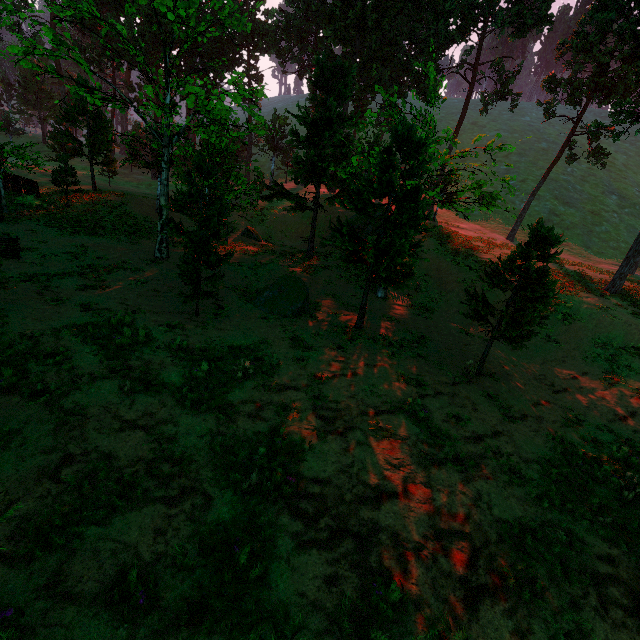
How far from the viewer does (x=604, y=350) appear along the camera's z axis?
1599 centimetres

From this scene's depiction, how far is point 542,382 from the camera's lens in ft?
46.0

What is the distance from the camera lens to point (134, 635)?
4.26 metres

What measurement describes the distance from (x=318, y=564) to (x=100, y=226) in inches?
969

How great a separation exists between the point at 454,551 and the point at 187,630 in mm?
4695

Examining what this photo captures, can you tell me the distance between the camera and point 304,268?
21.6 m

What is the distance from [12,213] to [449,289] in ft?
92.5

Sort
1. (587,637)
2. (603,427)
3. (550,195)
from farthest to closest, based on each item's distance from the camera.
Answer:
(550,195)
(603,427)
(587,637)

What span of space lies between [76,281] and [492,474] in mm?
17648

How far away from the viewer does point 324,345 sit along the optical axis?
13.2 m

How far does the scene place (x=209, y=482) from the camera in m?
6.52

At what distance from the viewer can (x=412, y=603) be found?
5148mm

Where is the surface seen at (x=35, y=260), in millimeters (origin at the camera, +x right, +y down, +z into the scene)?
(-13787, -2883, 15508)

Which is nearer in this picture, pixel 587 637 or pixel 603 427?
pixel 587 637

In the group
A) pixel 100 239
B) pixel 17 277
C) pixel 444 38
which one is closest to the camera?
pixel 17 277

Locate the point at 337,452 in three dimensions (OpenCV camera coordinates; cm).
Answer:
(43, 328, 792)

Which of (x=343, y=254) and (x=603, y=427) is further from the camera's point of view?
(x=343, y=254)

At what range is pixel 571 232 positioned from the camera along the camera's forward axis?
1547 inches

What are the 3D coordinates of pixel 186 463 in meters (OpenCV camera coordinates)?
(-2.86, 3.07, 6.85)

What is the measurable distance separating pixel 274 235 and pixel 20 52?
21.2 meters

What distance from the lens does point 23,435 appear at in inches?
263

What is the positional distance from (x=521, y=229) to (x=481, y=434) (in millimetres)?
38022

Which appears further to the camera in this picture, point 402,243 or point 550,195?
point 550,195
